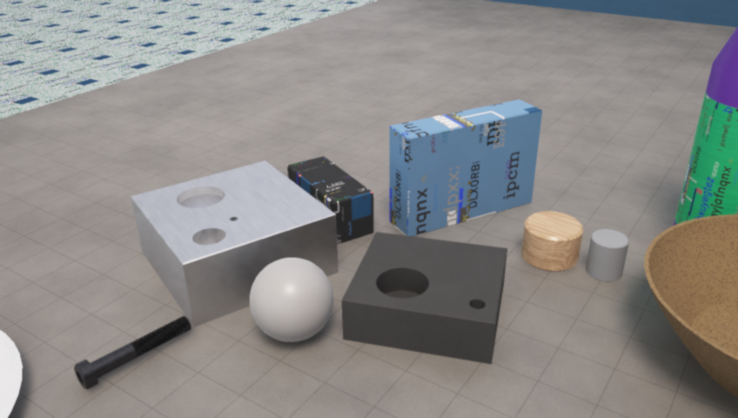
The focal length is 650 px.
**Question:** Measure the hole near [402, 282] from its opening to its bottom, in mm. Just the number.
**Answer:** 14

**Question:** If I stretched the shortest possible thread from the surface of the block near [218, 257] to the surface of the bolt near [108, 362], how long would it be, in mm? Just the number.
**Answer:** 4

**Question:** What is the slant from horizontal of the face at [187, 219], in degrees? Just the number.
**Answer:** 0

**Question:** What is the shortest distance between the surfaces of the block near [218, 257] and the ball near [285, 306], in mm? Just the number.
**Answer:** 13

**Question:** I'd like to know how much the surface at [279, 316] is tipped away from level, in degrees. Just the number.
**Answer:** 77

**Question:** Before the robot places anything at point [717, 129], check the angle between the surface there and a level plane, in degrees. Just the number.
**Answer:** 90

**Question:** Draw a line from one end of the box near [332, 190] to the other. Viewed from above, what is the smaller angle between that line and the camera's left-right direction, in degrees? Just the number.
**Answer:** 59

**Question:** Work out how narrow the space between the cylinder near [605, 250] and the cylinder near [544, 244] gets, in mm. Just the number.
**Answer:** 5

